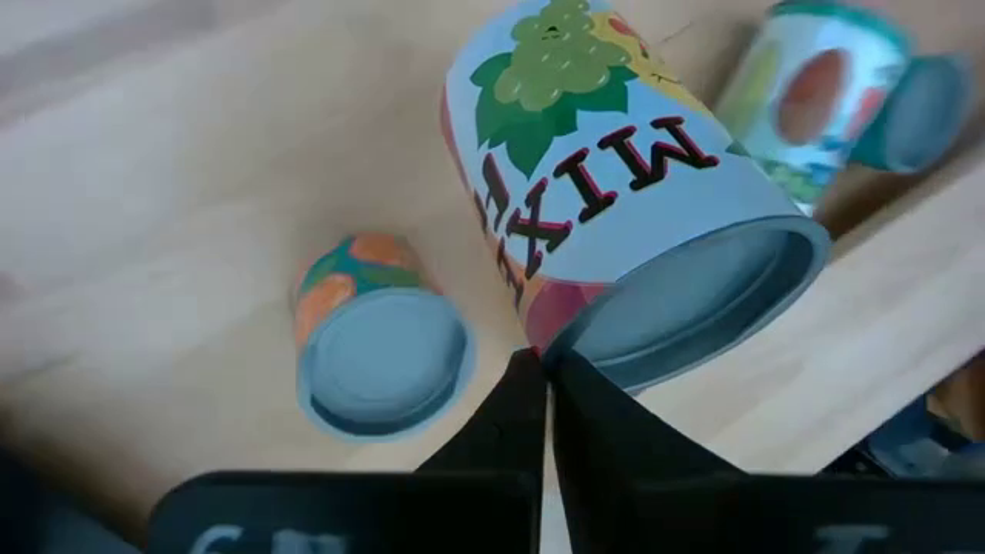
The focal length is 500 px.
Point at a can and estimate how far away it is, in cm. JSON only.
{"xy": [657, 251], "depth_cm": 8.5}
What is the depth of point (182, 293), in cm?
19.1
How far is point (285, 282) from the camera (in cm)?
20.6
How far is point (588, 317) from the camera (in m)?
0.091
